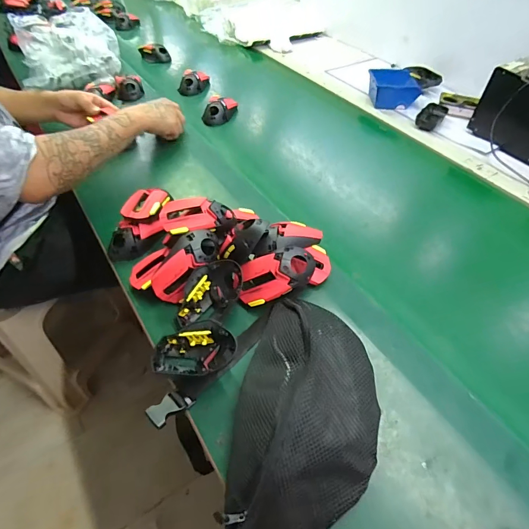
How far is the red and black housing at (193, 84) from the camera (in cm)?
100.0
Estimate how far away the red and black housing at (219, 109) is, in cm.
90.0
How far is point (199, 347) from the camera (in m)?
0.455
